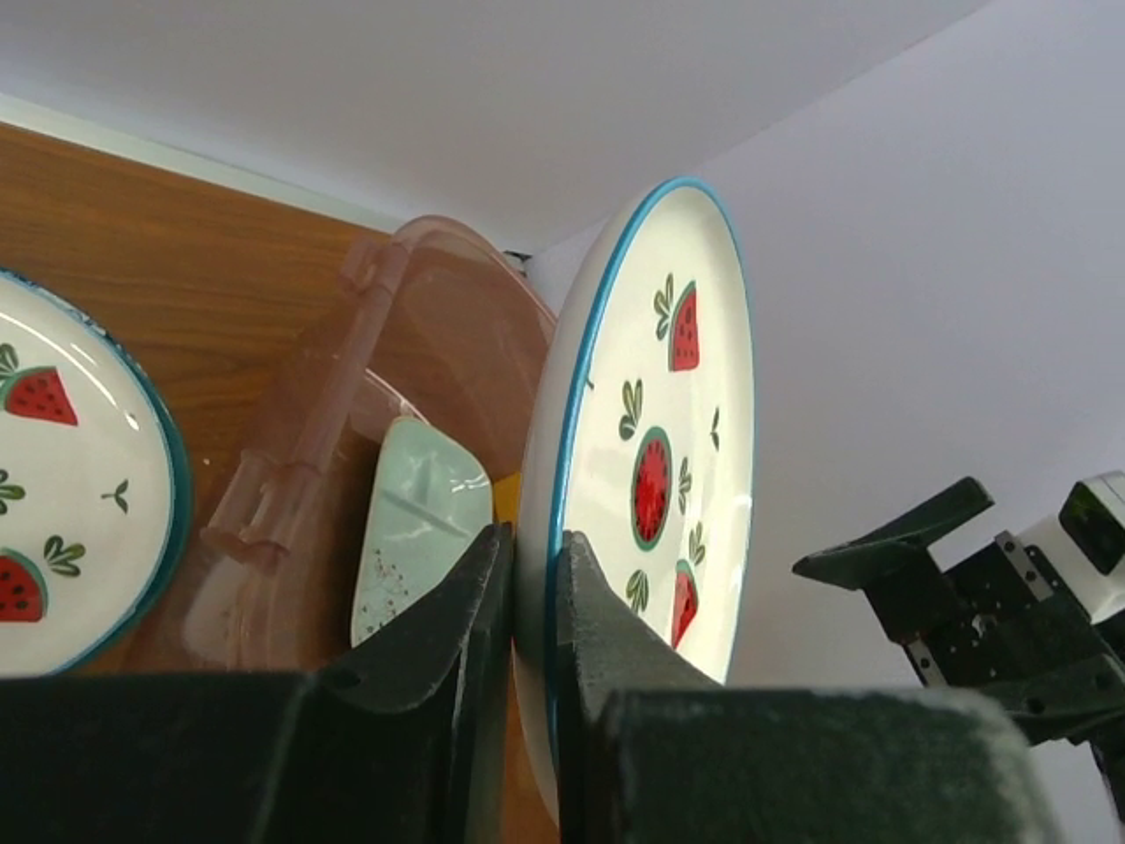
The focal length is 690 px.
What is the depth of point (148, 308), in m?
0.44
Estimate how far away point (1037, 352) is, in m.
0.71
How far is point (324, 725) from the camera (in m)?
0.04
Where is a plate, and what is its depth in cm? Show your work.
Position in the image: (95, 479)
Opposite edges: (95, 326), (95, 651)
Span in pixels = 651 − 326 = 325 px
Actual span ≈ 17.2 cm
Distance = focal length × actual span ÷ span in pixels = 690 × 17.2 ÷ 325 = 36.5 cm
